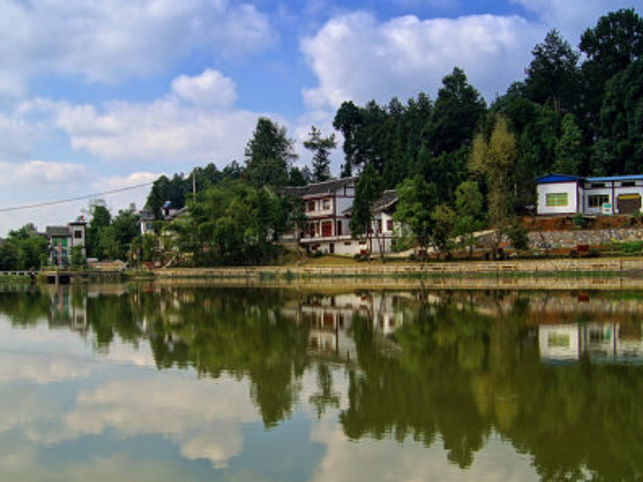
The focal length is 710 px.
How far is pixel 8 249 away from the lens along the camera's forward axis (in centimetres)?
7685

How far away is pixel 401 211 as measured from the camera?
44534 millimetres

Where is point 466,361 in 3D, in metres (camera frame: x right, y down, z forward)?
(2.58, 2.14, 12.55)

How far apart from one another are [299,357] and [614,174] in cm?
4704

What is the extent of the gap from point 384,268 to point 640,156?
2329 cm

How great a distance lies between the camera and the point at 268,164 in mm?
72635

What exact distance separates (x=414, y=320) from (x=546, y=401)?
36.9ft

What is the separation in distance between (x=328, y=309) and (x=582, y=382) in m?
16.0

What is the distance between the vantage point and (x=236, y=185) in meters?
59.1

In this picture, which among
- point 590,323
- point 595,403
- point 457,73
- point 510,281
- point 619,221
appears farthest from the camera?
point 457,73

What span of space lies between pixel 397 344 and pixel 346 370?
3321 millimetres

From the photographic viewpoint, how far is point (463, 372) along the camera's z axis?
11.4 meters

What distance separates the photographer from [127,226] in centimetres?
7360

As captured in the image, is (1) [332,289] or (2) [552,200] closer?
(1) [332,289]

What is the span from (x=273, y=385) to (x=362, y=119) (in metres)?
69.5

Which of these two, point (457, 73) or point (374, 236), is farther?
point (457, 73)

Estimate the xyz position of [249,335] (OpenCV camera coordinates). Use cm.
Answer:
(-183, 240, 1796)

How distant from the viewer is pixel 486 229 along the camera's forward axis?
4650 centimetres

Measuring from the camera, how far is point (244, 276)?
52.8m

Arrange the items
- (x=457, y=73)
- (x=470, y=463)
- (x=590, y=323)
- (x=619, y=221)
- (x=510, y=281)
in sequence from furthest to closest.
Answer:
(x=457, y=73), (x=619, y=221), (x=510, y=281), (x=590, y=323), (x=470, y=463)

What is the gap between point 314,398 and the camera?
32.6 ft

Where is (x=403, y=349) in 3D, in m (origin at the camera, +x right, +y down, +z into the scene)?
(1.68, 2.24, 14.52)

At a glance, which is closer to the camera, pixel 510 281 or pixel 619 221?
pixel 510 281
